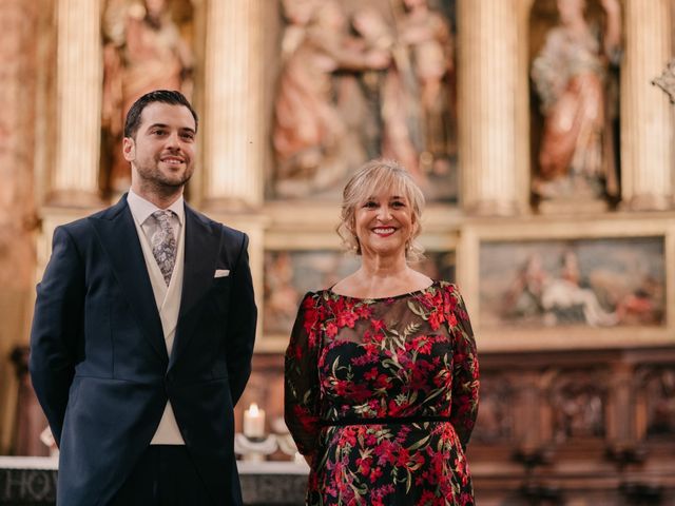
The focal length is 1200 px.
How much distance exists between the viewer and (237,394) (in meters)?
3.68

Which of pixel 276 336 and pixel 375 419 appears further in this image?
pixel 276 336

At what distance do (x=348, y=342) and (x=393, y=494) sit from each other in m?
0.46

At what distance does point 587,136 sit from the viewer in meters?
10.7

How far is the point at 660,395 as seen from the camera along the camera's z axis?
31.9 ft

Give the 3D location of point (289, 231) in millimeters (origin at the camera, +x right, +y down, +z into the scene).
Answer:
(-438, -197, 11000)

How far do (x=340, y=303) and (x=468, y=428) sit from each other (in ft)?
1.91

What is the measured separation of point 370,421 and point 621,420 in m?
6.62

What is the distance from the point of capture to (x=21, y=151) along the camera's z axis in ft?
35.5

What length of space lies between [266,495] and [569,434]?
4.77 m

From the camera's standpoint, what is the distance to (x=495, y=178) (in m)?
10.7

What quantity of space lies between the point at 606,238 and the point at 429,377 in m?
7.16

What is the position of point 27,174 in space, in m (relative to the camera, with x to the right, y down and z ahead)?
(-2.81, -0.71, 10.93)

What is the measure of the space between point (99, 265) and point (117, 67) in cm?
797

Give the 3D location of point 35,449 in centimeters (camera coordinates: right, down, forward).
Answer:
(-254, 165, 1013)

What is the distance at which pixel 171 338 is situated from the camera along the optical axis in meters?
3.38

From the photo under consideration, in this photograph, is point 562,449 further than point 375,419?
Yes

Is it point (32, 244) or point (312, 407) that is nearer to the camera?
point (312, 407)

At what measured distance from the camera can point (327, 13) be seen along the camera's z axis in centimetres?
1135

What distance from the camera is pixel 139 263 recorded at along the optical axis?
342cm

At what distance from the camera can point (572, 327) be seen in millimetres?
10211
